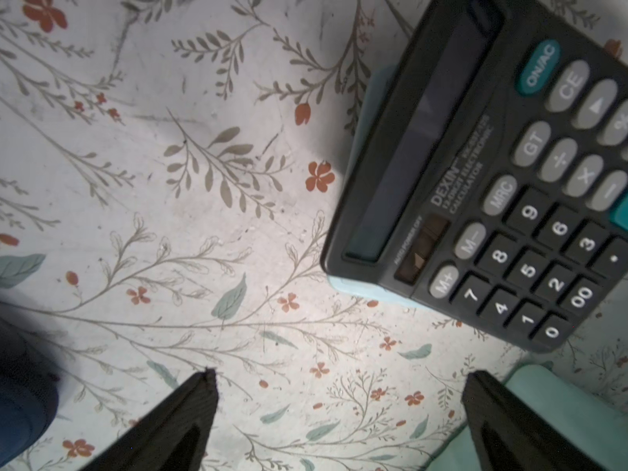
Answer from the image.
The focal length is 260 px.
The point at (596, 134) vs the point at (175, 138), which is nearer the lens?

The point at (596, 134), I think.

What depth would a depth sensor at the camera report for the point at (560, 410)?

The depth is 18.7 centimeters.

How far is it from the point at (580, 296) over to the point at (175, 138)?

approx 21.2 centimeters

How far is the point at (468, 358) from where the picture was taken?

Roughly 21.0 centimeters from the viewpoint.

